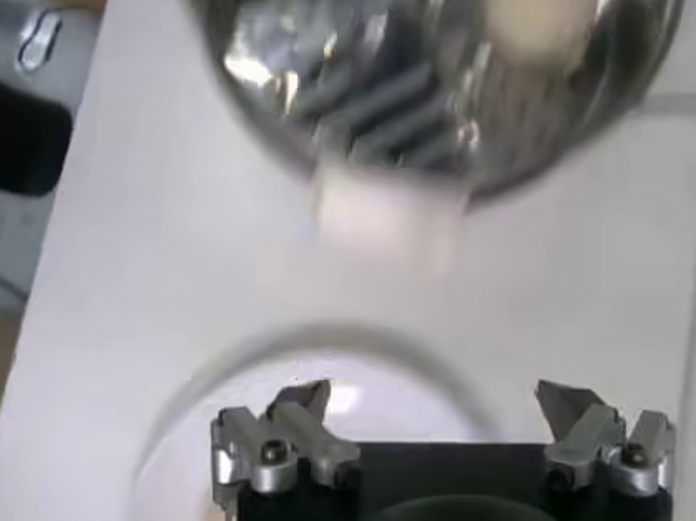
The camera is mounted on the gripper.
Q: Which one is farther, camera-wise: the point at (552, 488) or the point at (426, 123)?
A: the point at (426, 123)
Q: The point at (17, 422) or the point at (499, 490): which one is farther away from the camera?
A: the point at (17, 422)
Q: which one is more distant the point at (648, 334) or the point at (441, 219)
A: the point at (648, 334)
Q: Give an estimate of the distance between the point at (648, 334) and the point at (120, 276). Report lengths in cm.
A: 48.0cm
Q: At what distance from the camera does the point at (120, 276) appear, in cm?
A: 48.1cm
